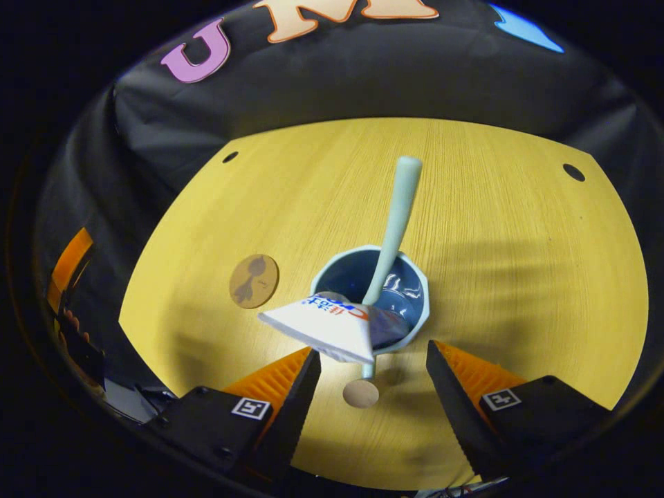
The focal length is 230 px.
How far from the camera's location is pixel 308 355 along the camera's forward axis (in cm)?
12.9

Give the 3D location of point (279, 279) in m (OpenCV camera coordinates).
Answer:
(-0.069, 0.044, 0.282)

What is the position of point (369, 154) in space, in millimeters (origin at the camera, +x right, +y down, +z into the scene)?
(64, -199, 373)

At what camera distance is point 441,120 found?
0.394m

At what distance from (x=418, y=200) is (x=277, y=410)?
301mm

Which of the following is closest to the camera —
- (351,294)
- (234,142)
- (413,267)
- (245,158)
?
(413,267)

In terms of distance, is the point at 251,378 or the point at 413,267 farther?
the point at 413,267

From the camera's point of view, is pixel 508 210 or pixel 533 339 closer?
pixel 533 339

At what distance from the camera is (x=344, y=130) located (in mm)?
463

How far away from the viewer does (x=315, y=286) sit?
147mm

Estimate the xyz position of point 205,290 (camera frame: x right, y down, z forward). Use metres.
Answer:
(-0.210, 0.073, 0.315)

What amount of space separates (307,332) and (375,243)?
0.206 metres

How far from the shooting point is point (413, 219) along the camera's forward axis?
0.876 ft

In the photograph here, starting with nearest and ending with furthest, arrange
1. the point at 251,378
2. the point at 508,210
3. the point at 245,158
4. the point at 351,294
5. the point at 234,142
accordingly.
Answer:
1. the point at 251,378
2. the point at 351,294
3. the point at 508,210
4. the point at 245,158
5. the point at 234,142

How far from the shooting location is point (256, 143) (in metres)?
0.581

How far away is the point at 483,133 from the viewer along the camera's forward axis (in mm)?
333

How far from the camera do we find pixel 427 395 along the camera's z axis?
15.3 centimetres

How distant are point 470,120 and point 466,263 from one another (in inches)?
17.23

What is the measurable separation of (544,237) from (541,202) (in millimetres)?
78

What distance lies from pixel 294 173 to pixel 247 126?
0.402 metres

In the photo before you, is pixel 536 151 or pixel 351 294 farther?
pixel 536 151

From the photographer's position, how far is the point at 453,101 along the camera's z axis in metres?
0.340

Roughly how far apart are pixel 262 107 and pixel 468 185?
0.600 meters
